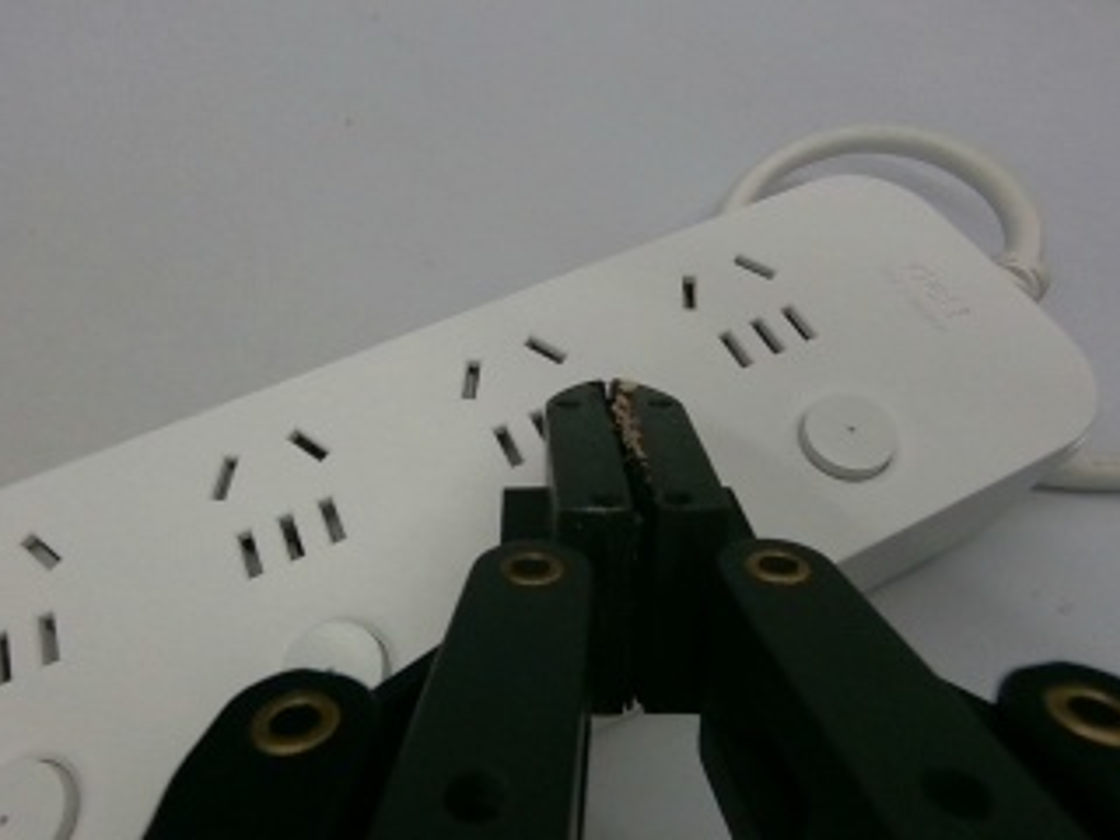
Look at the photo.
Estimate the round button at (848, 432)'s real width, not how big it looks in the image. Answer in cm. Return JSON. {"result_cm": 1.5}
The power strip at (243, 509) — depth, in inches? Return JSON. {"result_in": 4.5}
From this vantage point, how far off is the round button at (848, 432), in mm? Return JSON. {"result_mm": 118}
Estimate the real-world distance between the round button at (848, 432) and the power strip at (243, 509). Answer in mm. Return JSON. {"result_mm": 93}
